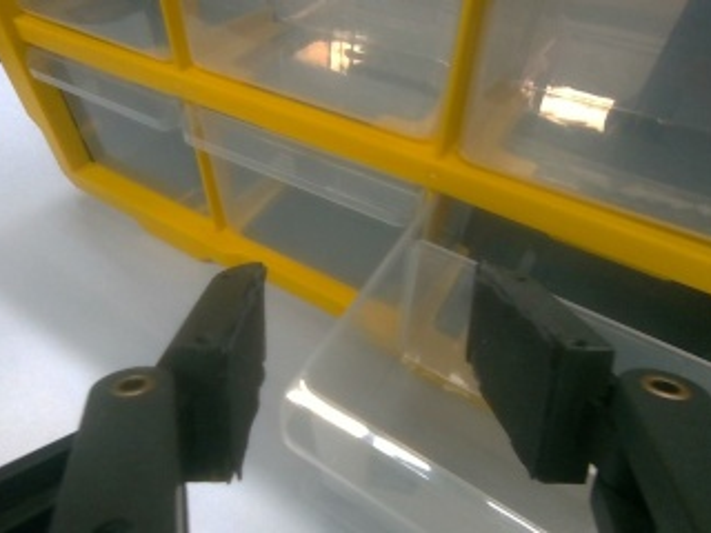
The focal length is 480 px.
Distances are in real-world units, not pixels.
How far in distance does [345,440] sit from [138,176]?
0.244m

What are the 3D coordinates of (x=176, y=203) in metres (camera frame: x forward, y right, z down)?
(0.289, -0.110, -0.039)

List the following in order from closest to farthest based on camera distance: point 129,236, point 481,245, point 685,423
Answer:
point 685,423 < point 481,245 < point 129,236

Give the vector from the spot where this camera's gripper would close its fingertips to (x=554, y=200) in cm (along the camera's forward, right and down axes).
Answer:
(4.1, 6.0, -2.7)

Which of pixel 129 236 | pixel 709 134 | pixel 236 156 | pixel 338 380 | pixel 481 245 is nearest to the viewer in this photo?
pixel 709 134

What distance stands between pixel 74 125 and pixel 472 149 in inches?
10.25

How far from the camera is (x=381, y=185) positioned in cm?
18.2

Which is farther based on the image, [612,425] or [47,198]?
[47,198]

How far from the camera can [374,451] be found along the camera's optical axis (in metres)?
0.112

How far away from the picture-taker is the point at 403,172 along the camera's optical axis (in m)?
0.172

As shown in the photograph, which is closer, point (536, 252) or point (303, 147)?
point (536, 252)

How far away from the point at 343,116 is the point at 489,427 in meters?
0.154

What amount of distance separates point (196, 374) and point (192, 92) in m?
0.169

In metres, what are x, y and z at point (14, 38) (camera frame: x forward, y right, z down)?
(0.245, -0.183, -0.122)

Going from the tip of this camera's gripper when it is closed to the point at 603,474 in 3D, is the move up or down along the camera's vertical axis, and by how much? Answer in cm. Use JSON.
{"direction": "down", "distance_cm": 2.5}

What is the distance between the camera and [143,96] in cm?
22.3

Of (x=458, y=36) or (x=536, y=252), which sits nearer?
(x=458, y=36)

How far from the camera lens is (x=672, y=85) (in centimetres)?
12.4

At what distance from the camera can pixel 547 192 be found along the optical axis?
155 millimetres

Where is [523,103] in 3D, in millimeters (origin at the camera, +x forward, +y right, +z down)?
(145, 49, -48)

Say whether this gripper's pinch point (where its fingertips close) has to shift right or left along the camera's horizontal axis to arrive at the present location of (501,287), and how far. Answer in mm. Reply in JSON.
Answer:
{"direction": "right", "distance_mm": 27}

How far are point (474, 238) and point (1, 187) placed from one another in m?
0.336

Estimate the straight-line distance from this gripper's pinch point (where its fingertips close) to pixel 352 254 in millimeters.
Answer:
122

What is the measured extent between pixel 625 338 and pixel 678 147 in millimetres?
53

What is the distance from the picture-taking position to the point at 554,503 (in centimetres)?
20.7

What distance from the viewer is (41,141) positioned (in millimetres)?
368

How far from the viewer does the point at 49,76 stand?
9.81 inches
